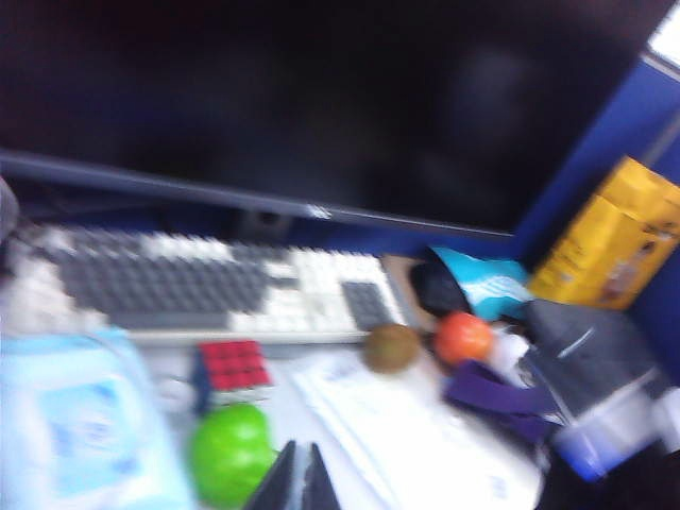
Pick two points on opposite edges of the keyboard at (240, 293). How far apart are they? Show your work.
Actual size: about 40.3 cm
Edges: (59, 282), (399, 304)
Size in the image = sqrt((399 - 59)^2 + (304 - 282)^2) = 341 px
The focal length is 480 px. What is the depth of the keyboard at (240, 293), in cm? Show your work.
Distance from the camera = focal length * actual size / size in the image = 480 * 40.3 / 341 = 56.7 cm
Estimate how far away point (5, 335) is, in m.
0.425
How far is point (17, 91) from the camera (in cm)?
33.5
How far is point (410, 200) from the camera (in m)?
0.549
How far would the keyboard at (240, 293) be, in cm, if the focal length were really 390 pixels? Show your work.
Distance from the camera = focal length * actual size / size in the image = 390 * 40.3 / 341 = 46.1 cm
